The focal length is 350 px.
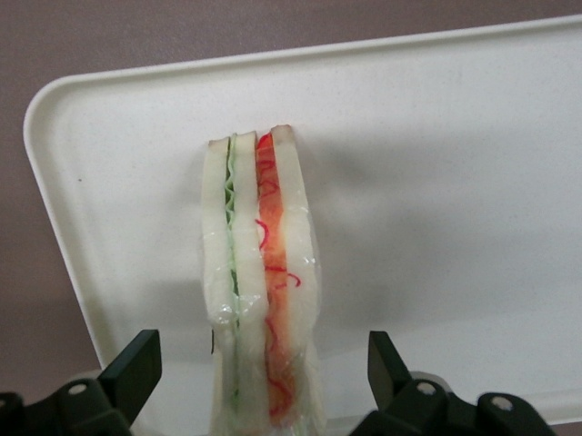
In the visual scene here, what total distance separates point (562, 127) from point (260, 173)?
0.174m

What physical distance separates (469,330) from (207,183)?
0.651ft

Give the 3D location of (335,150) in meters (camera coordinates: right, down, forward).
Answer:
(0.023, -0.041, 0.199)

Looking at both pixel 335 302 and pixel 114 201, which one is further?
pixel 335 302

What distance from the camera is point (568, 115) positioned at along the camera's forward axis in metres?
0.198

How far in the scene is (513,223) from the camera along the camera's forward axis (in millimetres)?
217

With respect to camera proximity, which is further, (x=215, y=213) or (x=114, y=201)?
(x=114, y=201)

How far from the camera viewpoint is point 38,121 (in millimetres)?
187

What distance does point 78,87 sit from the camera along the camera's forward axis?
183 millimetres

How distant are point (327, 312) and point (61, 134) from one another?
0.614ft

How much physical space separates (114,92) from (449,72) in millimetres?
179

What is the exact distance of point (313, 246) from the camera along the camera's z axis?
0.152m

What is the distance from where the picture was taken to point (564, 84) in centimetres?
19.3

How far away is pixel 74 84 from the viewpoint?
18.2 cm

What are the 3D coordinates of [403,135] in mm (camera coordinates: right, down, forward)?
(62, -49, 198)

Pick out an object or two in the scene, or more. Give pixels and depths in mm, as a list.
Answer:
- sandwich (259,273): 143 mm
- tray (436,182): 207 mm

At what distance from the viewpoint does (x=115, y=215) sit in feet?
0.672

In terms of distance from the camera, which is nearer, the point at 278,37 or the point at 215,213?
the point at 215,213
